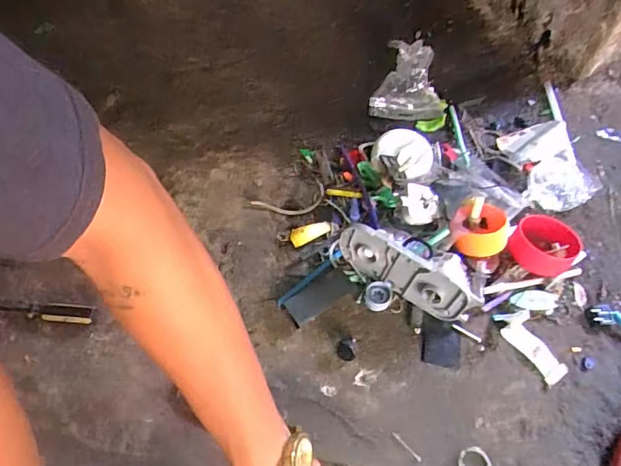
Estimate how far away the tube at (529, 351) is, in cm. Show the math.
Endpoints: (508, 324), (560, 379)
Actual size ≈ 10.1 cm
Apparent size = √((560 − 508)² + (379 − 324)²) = 76 px
Focal length ≈ 470 px
Distance = focal length × actual size / apparent size = 470 × 10.1 / 76 = 62.5 cm
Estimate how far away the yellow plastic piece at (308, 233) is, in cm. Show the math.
Endpoints: (290, 242), (329, 223)
Actual size ≈ 6.5 cm
Apparent size = √((329 − 290)² + (242 − 223)²) = 43 px
Distance = focal length × actual size / apparent size = 470 × 6.5 / 43 = 71.0 cm
